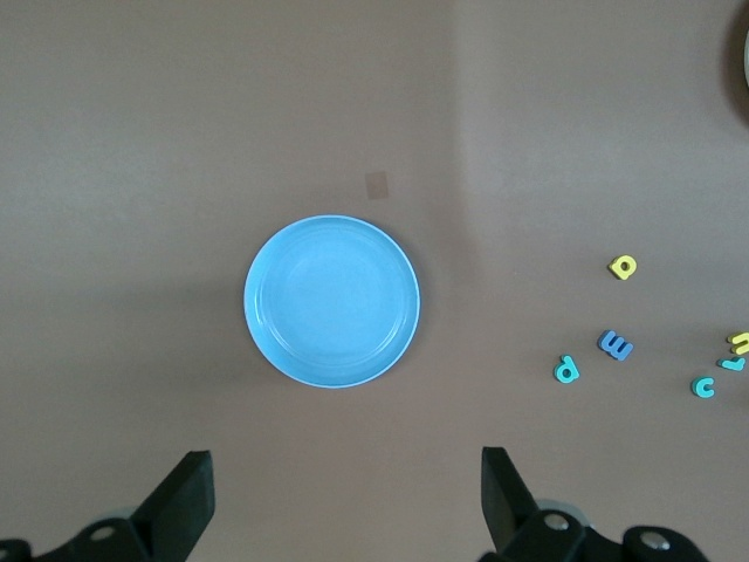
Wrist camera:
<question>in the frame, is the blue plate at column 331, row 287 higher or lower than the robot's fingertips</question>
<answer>higher</answer>
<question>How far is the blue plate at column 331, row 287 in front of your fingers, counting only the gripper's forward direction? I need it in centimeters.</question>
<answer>36.9 cm</answer>
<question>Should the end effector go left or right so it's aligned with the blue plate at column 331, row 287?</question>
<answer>left</answer>
